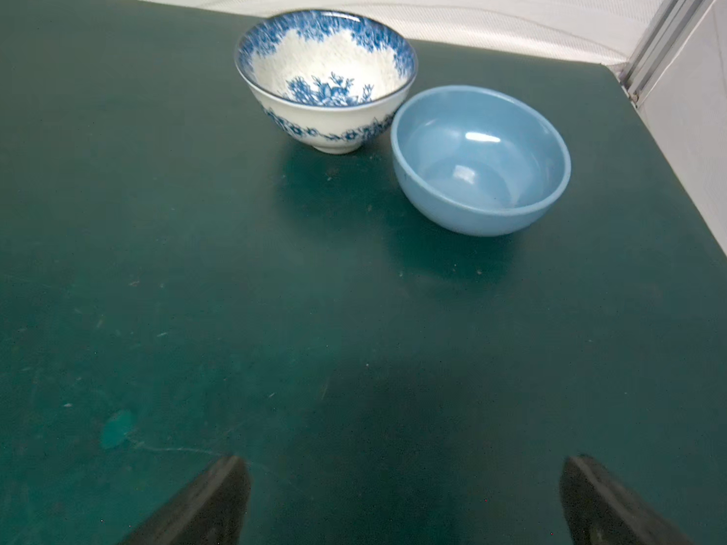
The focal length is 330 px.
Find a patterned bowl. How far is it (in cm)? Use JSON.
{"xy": [325, 77], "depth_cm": 26.7}
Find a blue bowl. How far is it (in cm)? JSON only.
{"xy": [479, 158], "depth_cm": 26.5}
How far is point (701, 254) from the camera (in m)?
0.270
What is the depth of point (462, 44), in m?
0.387
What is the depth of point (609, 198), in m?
0.288
